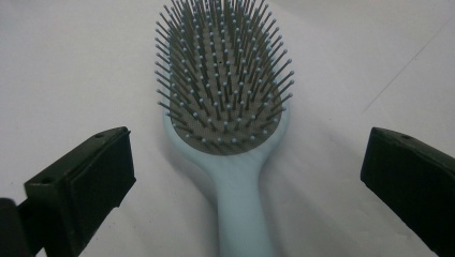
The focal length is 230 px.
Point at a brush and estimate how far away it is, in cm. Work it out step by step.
Position in the image: (224, 80)
Edge pixels: (165, 128), (285, 128)
Size in the image = 285 - 165 = 120 px
Actual size: about 6.4 cm
Depth = focal length * actual size / size in the image = 230 * 6.4 / 120 = 12.3 cm
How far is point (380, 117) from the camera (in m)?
0.144
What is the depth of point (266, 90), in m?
0.122
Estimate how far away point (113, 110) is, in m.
0.154
